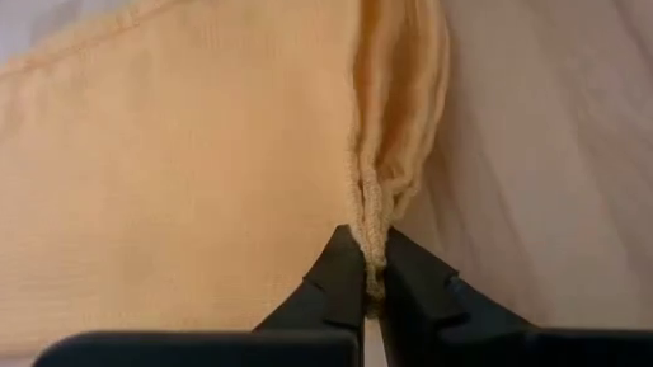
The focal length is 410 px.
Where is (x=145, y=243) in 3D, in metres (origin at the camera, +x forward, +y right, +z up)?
(0.177, -0.078, -0.026)

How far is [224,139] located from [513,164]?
11.5 centimetres

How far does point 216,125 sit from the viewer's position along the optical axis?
0.593 ft

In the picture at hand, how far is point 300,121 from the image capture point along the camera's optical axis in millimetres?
164

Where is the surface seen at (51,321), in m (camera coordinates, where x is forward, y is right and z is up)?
(0.185, -0.124, -0.063)

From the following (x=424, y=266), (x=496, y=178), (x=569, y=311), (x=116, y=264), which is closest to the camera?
(x=424, y=266)

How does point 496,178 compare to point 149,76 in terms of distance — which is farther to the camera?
point 149,76

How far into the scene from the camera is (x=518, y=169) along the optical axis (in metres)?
0.138

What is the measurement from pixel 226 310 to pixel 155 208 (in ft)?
0.191

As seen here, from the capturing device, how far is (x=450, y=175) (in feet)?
0.478

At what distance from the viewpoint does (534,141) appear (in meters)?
0.139

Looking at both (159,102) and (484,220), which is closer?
(484,220)

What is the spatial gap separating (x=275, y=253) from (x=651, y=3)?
0.159 meters

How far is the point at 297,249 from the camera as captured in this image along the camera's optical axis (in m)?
0.151

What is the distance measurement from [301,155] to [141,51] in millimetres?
118

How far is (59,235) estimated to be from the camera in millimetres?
197

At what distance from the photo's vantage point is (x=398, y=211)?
137mm

